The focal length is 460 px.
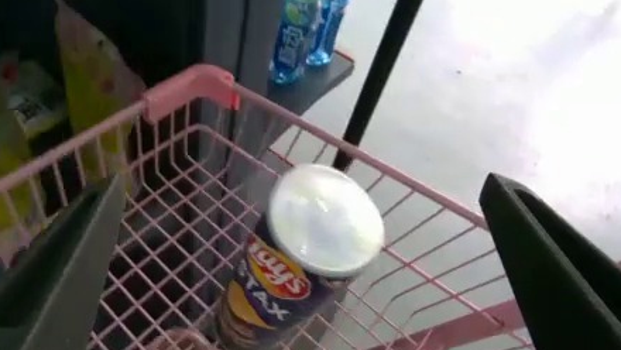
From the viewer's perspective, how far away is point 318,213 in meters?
0.275

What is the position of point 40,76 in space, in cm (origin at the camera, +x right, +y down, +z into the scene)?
(-38.1, -13.9, 62.8)

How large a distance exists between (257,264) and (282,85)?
2.020 feet

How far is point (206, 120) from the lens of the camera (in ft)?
1.593

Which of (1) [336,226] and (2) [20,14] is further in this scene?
(2) [20,14]

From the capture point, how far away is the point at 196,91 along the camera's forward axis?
427 millimetres

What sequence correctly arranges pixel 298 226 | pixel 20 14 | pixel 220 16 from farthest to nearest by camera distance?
pixel 20 14 > pixel 220 16 > pixel 298 226

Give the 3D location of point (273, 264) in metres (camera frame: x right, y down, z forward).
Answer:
(-0.023, 0.054, 0.275)

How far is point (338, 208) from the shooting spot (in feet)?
0.926

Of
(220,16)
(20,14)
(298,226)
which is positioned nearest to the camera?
(298,226)

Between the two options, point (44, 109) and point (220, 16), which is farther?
point (44, 109)

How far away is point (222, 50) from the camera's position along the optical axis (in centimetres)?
46.9

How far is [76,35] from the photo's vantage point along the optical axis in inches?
18.18

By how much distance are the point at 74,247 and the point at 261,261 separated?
196 mm

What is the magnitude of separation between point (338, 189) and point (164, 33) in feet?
0.853

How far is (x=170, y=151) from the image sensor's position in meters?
0.488

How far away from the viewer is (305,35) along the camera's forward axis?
0.798 meters

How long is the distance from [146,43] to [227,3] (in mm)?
97

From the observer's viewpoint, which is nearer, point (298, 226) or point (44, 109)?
point (298, 226)

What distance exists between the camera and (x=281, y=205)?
0.892 feet

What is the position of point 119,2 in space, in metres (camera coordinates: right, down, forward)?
(-0.190, -0.171, 0.453)

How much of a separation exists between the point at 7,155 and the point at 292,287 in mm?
278

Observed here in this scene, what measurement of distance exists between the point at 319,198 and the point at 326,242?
30mm
